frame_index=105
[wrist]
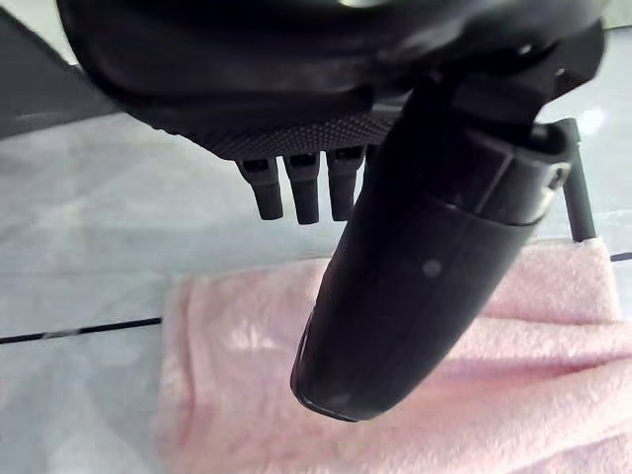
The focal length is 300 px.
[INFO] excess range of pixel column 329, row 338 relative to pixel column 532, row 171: 0.9 inches.
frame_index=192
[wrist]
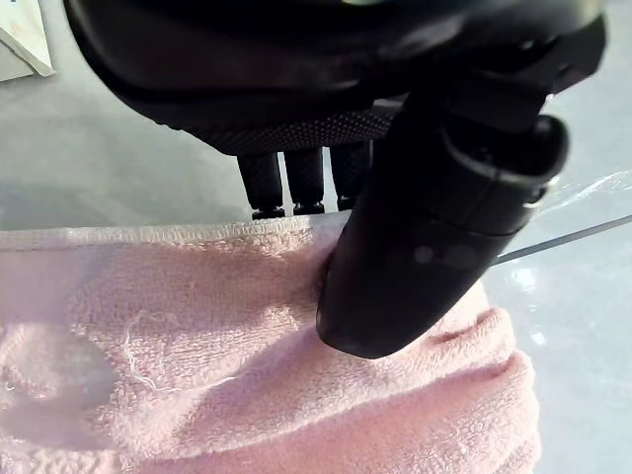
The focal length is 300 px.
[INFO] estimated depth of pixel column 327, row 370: 4.4 inches.
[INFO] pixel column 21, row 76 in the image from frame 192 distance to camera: 8.4 inches.
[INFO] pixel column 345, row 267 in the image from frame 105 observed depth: 2.5 inches.
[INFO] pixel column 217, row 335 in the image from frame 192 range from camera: 4.0 inches.
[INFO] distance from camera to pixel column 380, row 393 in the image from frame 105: 2.9 inches.
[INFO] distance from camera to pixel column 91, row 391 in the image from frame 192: 4.3 inches.
